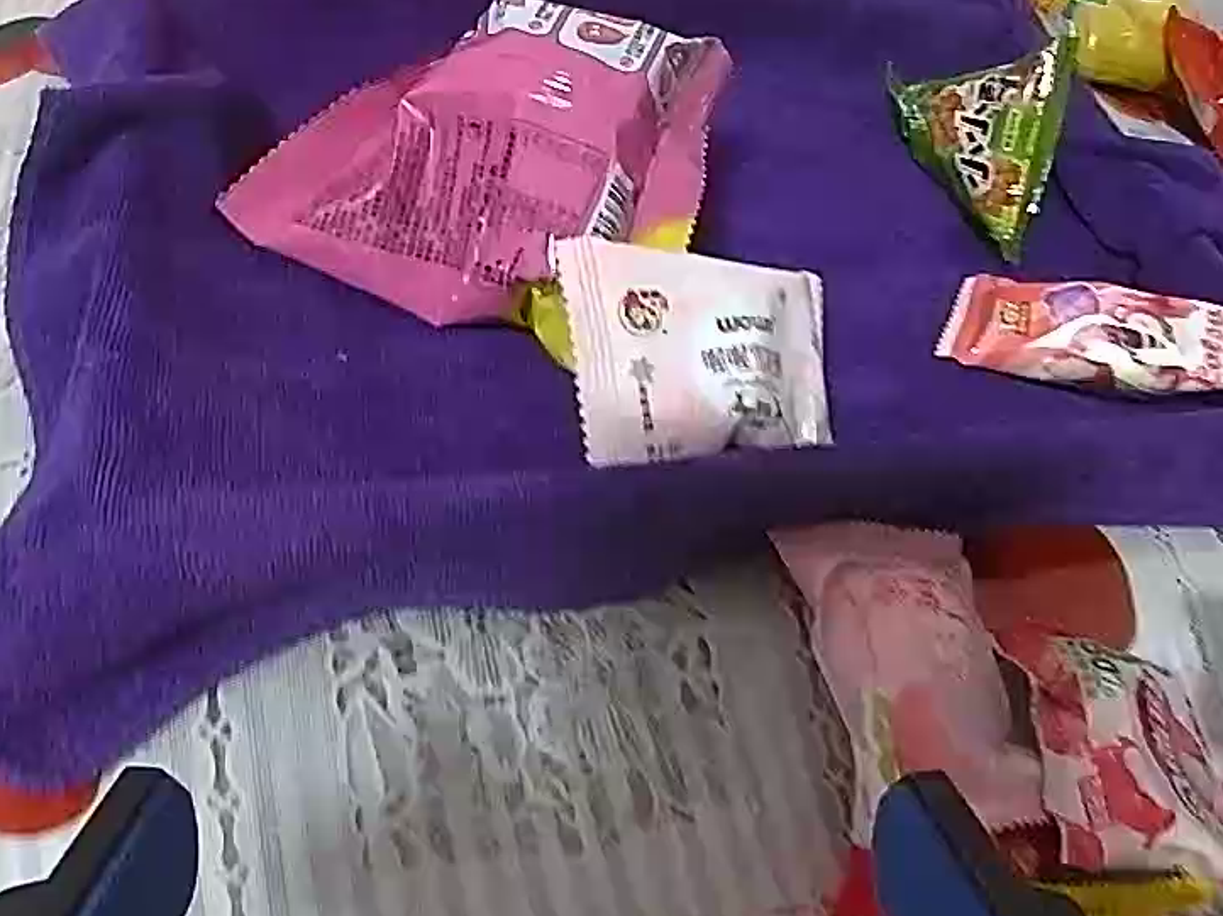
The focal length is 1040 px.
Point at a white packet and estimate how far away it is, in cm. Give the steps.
Position in the image: (698, 358)
Edges: (686, 252), (700, 457)
Size in pixels = sqrt((700 - 686)^2 + (457 - 252)^2) = 205 px
Real size ≈ 4.4 cm
Distance from the camera = focal length * real size / size in pixels = 1040 * 4.4 / 205 = 22.3 cm
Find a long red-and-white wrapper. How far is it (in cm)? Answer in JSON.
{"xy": [1144, 339], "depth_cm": 24.9}
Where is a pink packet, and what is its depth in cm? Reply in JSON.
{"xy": [483, 165], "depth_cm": 23.0}
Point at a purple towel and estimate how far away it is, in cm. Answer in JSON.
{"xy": [249, 385], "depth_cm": 20.9}
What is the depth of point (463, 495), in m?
0.185
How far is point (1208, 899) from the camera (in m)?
0.173
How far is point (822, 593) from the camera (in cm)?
20.7
